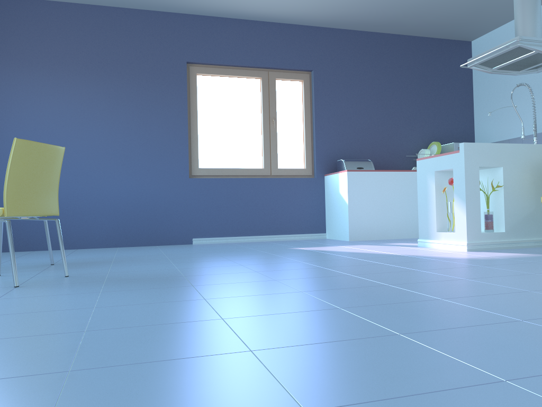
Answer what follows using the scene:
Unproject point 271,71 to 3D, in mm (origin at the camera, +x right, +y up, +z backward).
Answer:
(9, 1515, -5405)

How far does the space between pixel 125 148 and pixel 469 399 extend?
4587 millimetres

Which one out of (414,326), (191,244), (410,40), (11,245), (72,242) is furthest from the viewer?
(410,40)

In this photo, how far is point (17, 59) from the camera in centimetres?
461

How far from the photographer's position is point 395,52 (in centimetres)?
583

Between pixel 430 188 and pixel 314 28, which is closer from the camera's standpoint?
pixel 430 188

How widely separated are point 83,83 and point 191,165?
136 centimetres

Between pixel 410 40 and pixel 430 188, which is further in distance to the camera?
pixel 410 40

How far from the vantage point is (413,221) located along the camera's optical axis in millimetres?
5152

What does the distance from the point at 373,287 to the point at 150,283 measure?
40.6 inches

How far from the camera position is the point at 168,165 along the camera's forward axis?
5.00m

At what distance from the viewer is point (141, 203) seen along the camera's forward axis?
4909 mm

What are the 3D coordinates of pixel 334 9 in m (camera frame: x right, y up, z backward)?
(0.68, 2.10, -5.08)

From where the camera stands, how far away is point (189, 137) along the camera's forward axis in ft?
16.8

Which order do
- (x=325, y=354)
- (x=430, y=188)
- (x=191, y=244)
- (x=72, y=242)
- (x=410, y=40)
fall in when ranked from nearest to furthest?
(x=325, y=354) < (x=430, y=188) < (x=72, y=242) < (x=191, y=244) < (x=410, y=40)

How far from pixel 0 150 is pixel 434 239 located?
13.4ft

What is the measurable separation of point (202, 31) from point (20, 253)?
9.63ft

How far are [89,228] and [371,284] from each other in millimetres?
3573

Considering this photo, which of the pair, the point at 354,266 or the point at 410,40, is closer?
the point at 354,266

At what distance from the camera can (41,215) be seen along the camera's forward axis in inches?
96.4

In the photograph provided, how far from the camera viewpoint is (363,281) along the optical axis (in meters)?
2.10

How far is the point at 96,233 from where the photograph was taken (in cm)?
477

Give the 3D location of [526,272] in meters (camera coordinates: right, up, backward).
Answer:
(1.23, -0.33, -2.25)
